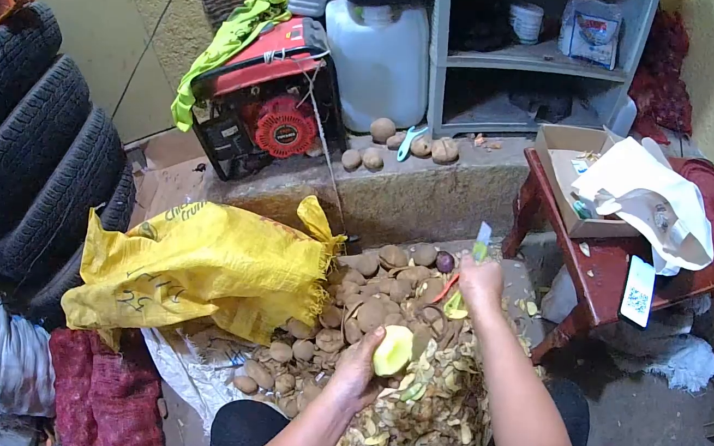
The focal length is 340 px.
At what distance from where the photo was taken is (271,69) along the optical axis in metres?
0.65

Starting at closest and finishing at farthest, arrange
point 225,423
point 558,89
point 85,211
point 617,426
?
1. point 225,423
2. point 617,426
3. point 85,211
4. point 558,89

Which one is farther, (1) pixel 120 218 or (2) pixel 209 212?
(1) pixel 120 218

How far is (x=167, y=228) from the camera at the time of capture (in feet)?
2.52

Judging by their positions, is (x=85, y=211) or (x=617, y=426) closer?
(x=617, y=426)

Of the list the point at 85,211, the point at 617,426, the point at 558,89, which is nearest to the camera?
the point at 617,426

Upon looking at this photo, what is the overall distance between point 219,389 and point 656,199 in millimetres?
1146

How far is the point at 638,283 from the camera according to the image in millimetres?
472

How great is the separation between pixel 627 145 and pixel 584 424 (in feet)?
2.51

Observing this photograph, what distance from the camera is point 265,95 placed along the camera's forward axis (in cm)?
76.8

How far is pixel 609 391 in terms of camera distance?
67.9 cm

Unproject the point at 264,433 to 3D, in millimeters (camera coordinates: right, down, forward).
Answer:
(-148, 316, 425)

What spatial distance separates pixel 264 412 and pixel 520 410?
37.5cm

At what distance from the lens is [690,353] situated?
63.4 cm

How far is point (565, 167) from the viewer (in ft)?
2.19

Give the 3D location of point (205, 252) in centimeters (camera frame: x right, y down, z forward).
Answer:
(-30.4, 5.4, 62.1)

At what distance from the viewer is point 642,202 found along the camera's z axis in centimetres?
48.6

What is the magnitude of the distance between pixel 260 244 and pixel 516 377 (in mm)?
549

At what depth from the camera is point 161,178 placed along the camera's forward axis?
47.89 inches

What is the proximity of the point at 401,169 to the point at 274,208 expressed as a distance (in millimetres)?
353

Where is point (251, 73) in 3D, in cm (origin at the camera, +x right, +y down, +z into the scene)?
(-23.2, -32.8, 65.3)

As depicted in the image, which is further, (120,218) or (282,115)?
(120,218)

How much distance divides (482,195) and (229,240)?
2.198 feet
